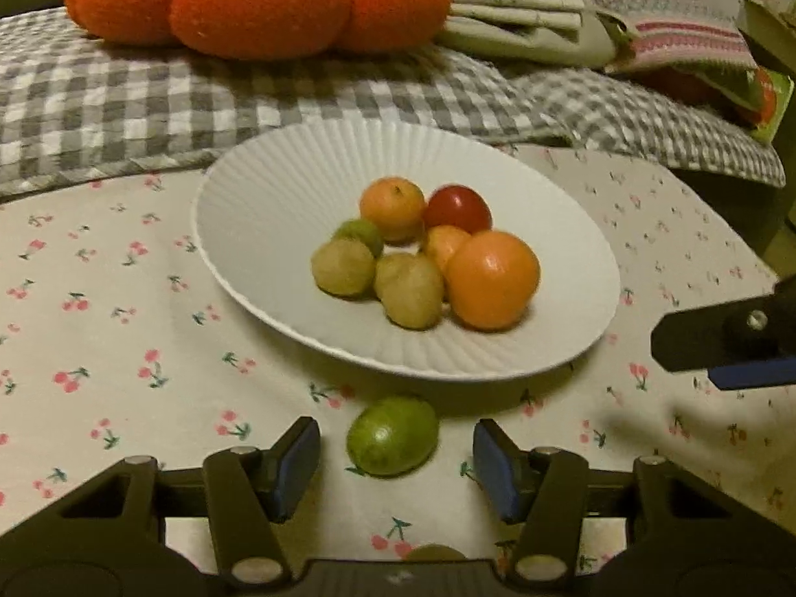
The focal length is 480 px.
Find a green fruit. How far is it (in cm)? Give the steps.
Location: (392, 436)
Edges: (350, 457), (435, 415)
Apparent size = √((435 − 350)² + (457 − 415)²) = 95 px
True size ≈ 3.3 cm
Depth = focal length × true size / apparent size = 480 × 3.3 / 95 = 16.7 cm
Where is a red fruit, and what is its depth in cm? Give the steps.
Location: (453, 205)
Edges: (427, 204), (490, 212)
Apparent size = √((490 − 427)² + (212 − 204)²) = 64 px
True size ≈ 3.4 cm
Depth = focal length × true size / apparent size = 480 × 3.4 / 64 = 25.5 cm
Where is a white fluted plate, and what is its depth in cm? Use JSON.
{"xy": [276, 196], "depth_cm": 24.4}
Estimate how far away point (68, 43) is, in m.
0.302
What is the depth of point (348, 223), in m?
0.231
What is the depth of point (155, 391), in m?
0.173
